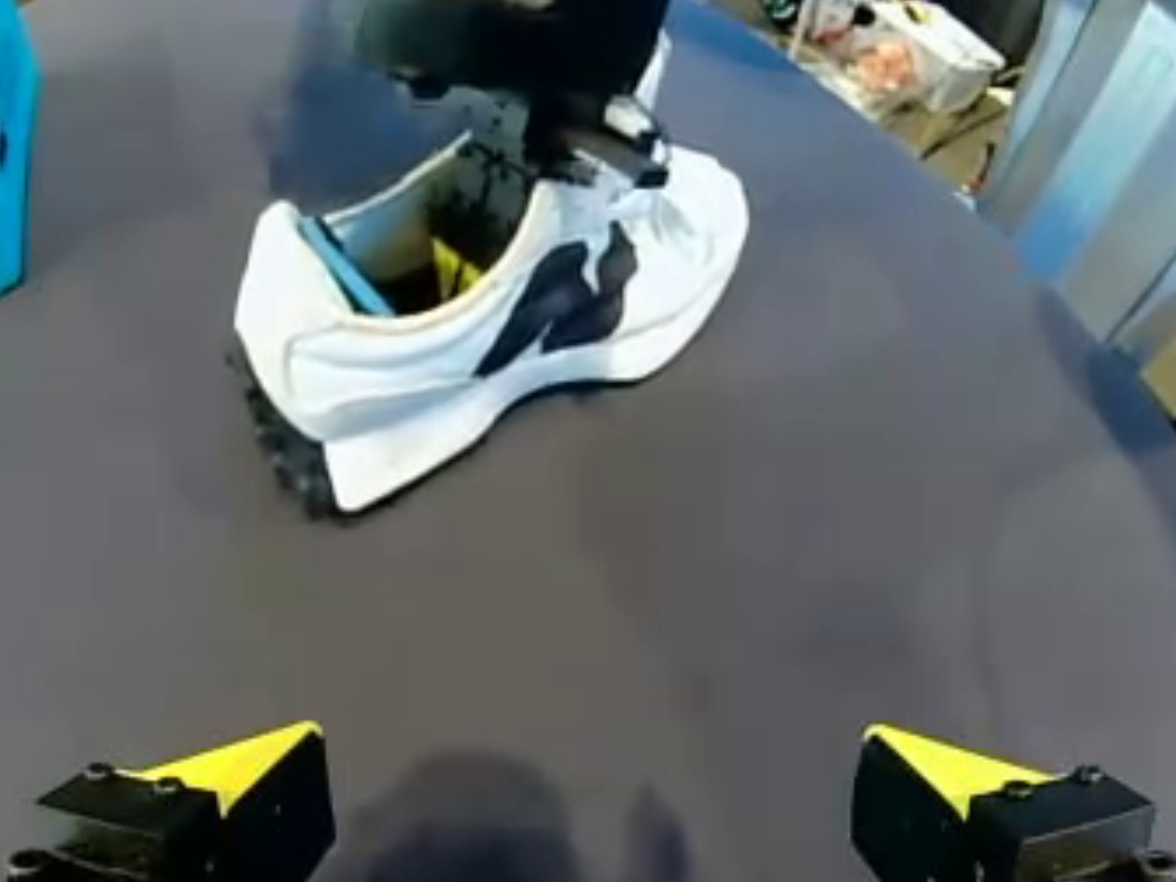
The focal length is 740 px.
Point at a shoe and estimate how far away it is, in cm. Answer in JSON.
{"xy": [369, 390], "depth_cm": 26.5}
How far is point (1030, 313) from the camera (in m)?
0.45
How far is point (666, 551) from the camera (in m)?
0.32
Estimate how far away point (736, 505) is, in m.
0.34
